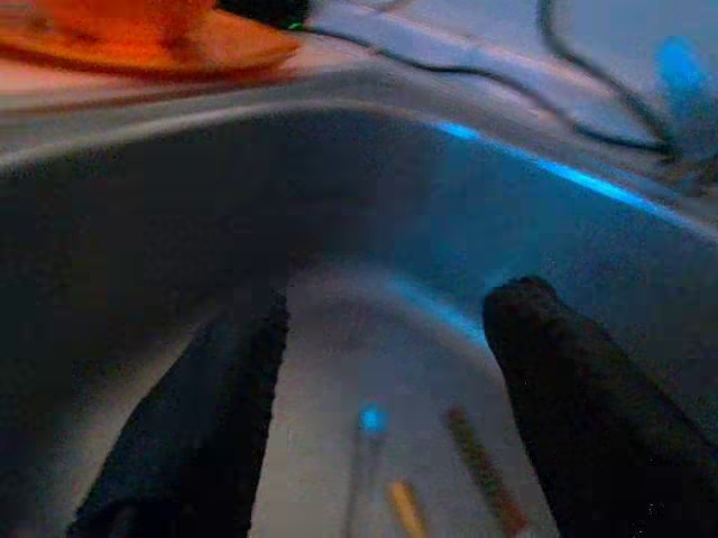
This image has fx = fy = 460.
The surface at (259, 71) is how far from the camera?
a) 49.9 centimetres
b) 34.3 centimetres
b
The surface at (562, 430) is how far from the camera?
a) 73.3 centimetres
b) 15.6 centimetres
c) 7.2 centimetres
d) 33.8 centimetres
c
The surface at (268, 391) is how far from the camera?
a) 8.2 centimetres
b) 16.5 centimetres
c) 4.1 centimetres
a
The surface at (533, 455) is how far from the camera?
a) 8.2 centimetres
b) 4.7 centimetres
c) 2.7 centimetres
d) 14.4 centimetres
a
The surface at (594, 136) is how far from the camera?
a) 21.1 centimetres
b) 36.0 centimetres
b
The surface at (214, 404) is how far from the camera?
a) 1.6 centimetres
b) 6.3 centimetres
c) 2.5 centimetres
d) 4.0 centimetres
b
